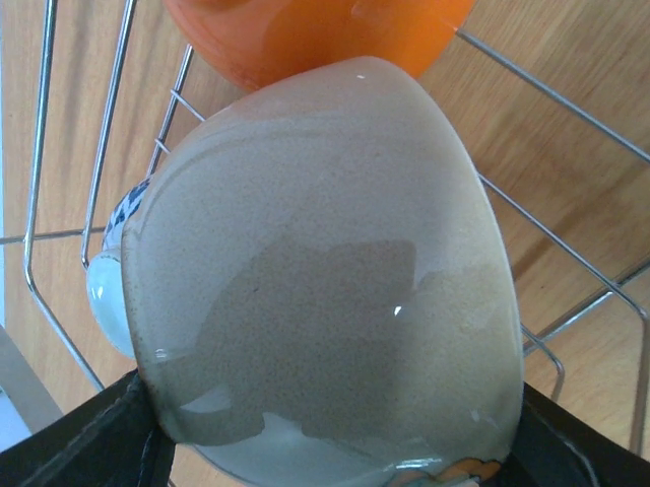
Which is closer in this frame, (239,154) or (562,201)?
(239,154)

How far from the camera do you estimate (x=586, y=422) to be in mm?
157

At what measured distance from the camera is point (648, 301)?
0.444 feet

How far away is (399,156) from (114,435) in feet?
0.221

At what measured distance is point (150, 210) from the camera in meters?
0.077

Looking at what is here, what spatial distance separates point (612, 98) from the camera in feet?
0.414

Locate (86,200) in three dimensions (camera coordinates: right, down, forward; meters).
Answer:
(-0.192, -0.033, 0.322)

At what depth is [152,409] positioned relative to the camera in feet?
0.256

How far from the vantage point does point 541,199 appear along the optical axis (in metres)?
0.145

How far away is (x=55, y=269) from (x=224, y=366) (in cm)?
40.5

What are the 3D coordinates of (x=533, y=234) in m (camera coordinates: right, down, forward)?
(0.080, -0.002, 0.150)

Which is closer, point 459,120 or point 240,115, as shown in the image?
point 240,115

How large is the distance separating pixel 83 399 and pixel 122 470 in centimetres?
46.2

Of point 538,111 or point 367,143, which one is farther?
point 538,111

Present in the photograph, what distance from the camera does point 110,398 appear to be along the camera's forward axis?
0.230 ft

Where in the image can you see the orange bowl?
[305,30]

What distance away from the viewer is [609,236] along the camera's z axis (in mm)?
136

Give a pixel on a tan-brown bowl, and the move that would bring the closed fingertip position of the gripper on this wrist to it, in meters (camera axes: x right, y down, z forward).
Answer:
(325, 284), offset (0.000, -0.026, -0.029)

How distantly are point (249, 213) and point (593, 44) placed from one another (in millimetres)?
127
